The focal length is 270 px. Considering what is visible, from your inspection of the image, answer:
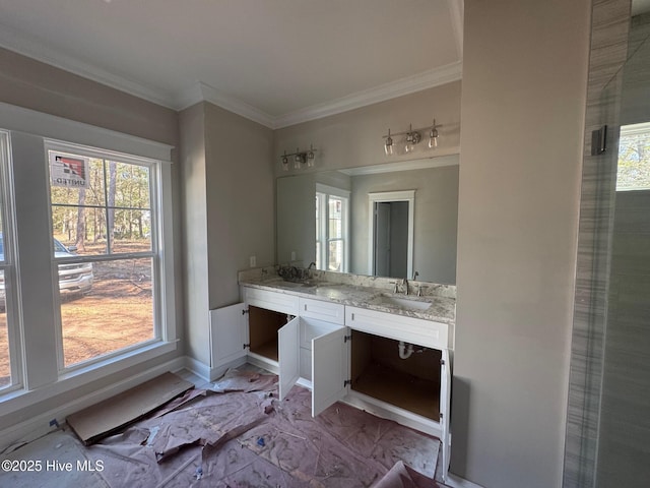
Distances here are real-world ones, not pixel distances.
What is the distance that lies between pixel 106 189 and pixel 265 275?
1.62 m

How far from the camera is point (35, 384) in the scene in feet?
6.17

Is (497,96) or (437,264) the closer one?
(497,96)

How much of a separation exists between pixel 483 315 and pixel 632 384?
574mm

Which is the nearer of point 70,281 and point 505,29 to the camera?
point 505,29

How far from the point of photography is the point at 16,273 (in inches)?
71.2

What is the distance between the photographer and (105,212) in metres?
2.26

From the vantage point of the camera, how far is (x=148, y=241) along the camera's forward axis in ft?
8.38

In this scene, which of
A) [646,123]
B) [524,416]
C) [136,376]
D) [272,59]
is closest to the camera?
[646,123]

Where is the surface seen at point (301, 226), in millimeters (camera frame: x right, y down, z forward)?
(-268, -199, 3051)

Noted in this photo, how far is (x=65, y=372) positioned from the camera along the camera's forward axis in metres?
2.05

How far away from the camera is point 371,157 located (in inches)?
98.7

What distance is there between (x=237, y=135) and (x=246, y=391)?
2.39 m

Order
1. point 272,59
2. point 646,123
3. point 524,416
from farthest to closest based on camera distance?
point 272,59, point 524,416, point 646,123

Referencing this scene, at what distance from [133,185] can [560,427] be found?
3308 mm

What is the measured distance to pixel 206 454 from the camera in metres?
1.71

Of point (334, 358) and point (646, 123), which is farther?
point (334, 358)

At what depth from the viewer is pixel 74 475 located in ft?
5.21

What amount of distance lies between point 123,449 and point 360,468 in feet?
4.97

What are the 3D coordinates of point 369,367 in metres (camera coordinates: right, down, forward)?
(0.41, 1.16, 2.55)

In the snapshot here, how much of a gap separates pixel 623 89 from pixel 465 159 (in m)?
0.59

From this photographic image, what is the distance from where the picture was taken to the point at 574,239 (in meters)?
1.17

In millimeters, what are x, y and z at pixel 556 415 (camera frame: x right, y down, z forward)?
(1054, 781, 1241)
